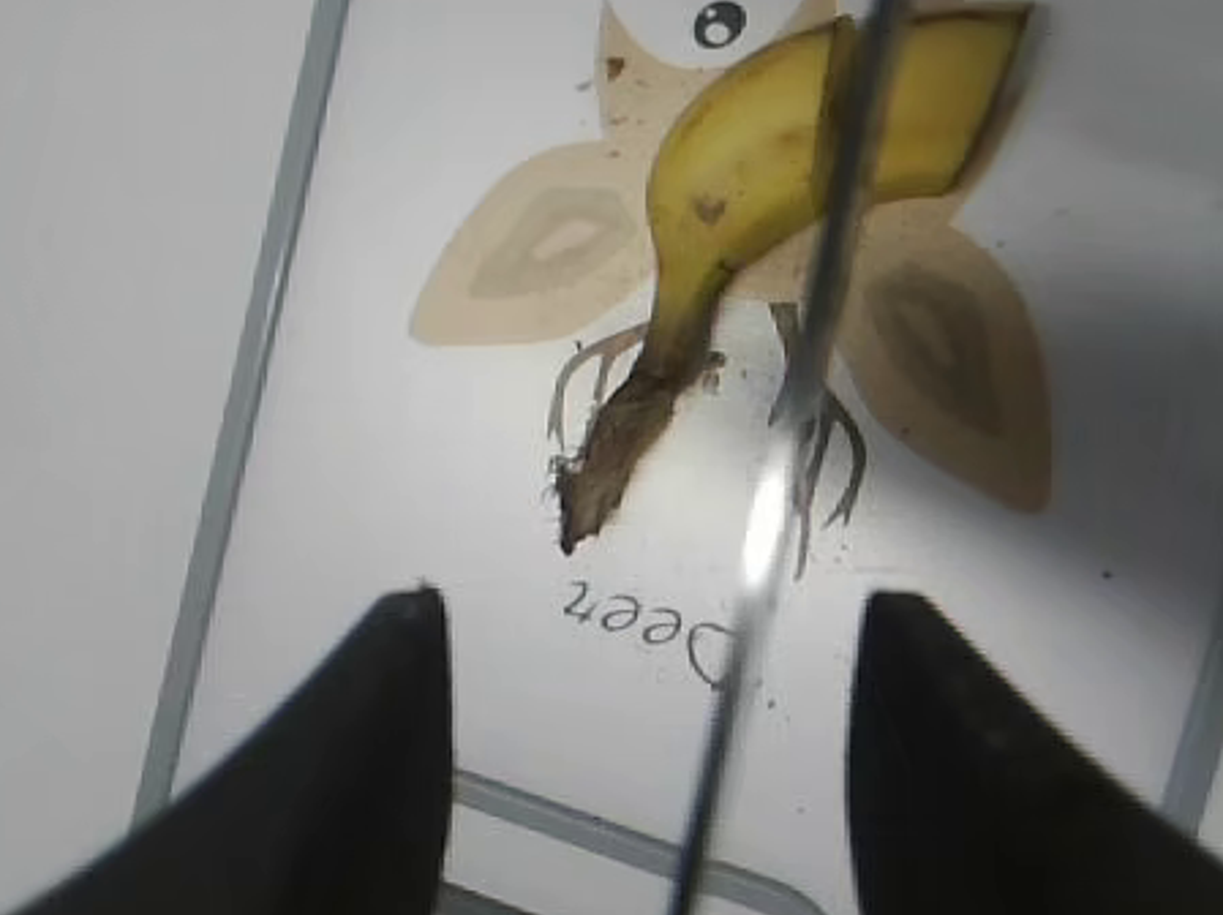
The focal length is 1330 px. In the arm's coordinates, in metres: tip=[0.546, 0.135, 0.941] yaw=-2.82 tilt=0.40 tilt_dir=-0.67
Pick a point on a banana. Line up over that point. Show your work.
Banana: pixel (739, 172)
Where the gripper would land: (814, 472)
Offset right in the picture ≈ -0.013 m
Offset up in the picture ≈ 0.061 m
Picture right, in the arm's axes = (cos(yaw), sin(yaw)) = (cos(-2.82), sin(-2.82)) = (-0.949, -0.316)
Picture up, in the arm's axes = (-sin(yaw), cos(yaw)) = (0.316, -0.949)
Move = offset right · picture right + offset up · picture up = -0.013 · (-0.949, -0.316) + 0.061 · (0.316, -0.949) = (0.032, -0.054) m
New position = tip + move = (0.546, 0.135) + (0.032, -0.054) = (0.578, 0.081) m
Length of the move = √(0.032² + (-0.054)²) = 0.063 m
Lined up before moving (within 0.02 m)? 0.063 ≥ 0.02, so no
